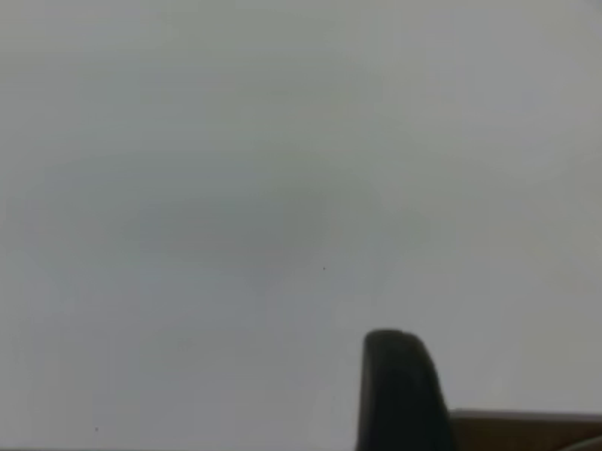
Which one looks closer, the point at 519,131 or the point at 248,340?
the point at 248,340

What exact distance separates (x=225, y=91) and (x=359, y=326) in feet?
0.52

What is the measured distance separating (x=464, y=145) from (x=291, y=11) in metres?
0.13

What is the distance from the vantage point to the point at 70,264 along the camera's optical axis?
488mm

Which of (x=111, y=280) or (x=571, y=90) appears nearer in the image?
(x=111, y=280)

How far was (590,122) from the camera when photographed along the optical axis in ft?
1.78

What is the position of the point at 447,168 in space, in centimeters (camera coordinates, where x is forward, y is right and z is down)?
(52.6, 8.3, -3.3)

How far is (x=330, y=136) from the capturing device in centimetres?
52.8

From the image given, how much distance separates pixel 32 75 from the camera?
52.9cm

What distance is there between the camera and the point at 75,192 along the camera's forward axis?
0.50 meters

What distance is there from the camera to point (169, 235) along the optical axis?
19.62 inches

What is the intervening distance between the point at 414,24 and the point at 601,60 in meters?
0.11

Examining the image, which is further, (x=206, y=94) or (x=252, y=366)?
(x=206, y=94)

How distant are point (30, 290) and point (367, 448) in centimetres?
41.3

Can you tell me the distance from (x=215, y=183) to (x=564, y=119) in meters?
0.21

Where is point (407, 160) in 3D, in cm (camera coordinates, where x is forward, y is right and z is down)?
(52.6, 6.1, -3.8)

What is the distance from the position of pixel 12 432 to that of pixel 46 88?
198mm

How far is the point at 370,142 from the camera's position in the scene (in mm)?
528

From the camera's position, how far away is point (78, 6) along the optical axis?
54.9 cm

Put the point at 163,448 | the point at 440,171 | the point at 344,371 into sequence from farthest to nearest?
the point at 440,171 → the point at 163,448 → the point at 344,371

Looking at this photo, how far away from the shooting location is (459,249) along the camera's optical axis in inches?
19.99

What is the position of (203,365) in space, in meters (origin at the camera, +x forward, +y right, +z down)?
(0.473, -0.051, 0.073)

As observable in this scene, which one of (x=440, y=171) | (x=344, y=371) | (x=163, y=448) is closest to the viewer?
(x=344, y=371)
